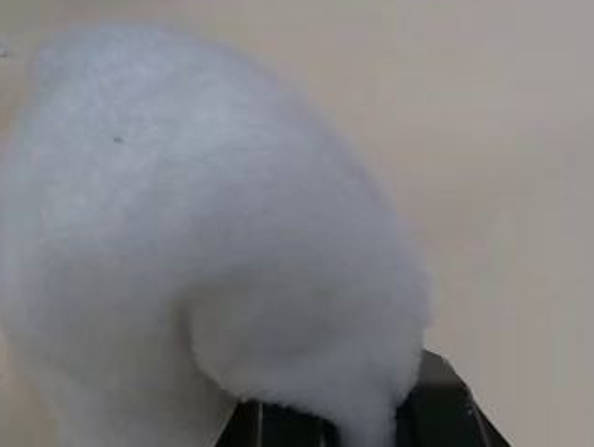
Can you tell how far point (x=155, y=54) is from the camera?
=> Close to 3.3 inches.
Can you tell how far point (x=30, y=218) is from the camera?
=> Close to 3.2 inches.
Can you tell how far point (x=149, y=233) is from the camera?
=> Close to 2.8 inches.
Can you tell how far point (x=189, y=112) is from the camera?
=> Close to 3.0 inches.
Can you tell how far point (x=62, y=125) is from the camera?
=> Close to 3.2 inches.
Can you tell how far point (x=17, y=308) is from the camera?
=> Close to 3.4 inches.
